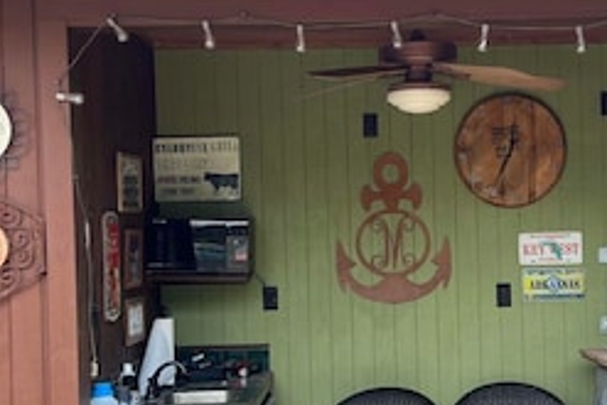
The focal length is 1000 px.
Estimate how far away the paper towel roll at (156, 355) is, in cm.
414.8
